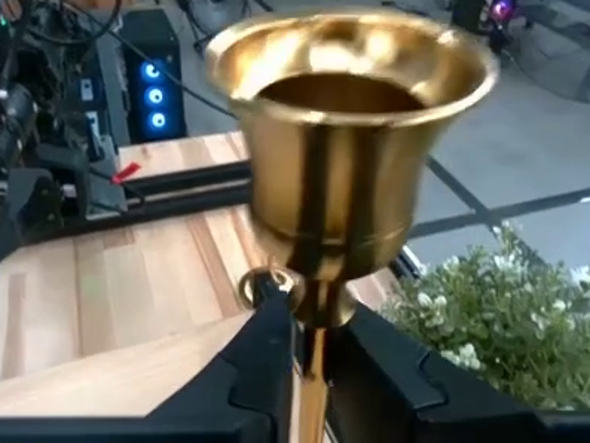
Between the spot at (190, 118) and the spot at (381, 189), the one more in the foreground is the spot at (381, 189).
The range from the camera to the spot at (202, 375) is 0.2ft.
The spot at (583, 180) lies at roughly 7.3ft from the camera.
